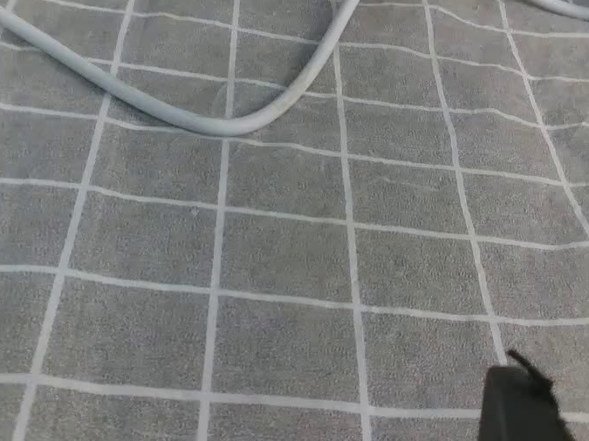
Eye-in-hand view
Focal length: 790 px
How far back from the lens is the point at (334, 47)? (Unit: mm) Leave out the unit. 356
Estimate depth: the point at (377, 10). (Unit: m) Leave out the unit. 0.385
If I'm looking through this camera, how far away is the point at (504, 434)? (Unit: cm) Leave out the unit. 9.6
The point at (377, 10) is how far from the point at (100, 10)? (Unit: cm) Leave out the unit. 13.2
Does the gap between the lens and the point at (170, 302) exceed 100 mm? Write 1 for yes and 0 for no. 1
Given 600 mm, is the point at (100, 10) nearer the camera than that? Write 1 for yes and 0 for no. 1
